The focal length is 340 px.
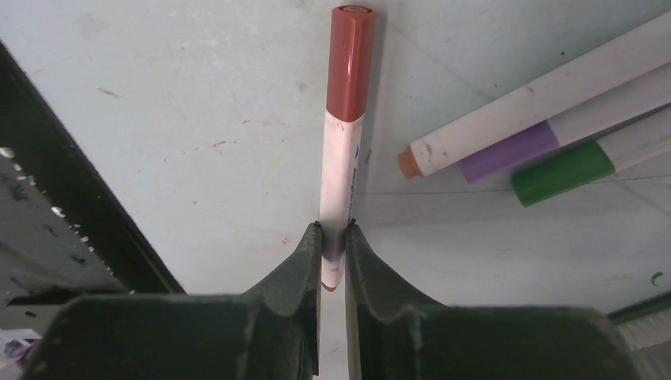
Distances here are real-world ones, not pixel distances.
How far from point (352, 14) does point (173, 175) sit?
0.321ft

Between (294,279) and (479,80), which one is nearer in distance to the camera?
(294,279)

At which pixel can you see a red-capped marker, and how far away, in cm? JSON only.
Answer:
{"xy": [342, 158], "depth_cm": 11.6}

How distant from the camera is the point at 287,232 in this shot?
0.161 metres

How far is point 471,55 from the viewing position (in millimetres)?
103

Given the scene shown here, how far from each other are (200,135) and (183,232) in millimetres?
60

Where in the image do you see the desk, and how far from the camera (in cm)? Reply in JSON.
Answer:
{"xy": [158, 119], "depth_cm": 12.4}

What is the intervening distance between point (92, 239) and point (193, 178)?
78 millimetres

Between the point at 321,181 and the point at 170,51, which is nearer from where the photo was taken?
the point at 170,51

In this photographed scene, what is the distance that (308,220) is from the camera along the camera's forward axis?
0.155 meters

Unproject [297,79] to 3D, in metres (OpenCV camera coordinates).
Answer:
(-0.013, -0.036, 0.111)

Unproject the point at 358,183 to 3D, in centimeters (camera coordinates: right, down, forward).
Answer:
(0.8, -0.3, 13.8)

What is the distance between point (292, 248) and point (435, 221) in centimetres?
7.0

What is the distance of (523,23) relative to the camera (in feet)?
0.314

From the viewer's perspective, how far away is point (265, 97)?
116 mm

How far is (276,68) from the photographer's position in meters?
0.109

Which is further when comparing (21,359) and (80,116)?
(21,359)

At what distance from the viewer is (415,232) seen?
155 mm

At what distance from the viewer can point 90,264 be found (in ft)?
0.601
